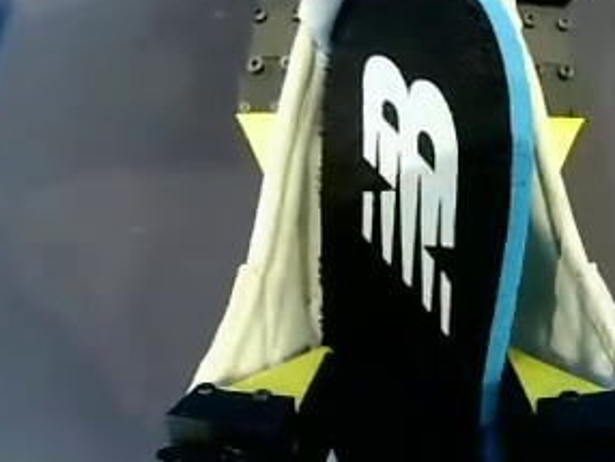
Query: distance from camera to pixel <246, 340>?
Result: about 0.11 m
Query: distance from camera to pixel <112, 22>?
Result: about 0.24 m
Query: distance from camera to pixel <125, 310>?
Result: about 0.22 m
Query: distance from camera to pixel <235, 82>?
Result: about 0.21 m
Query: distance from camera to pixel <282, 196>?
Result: about 0.11 m
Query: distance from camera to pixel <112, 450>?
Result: about 0.22 m
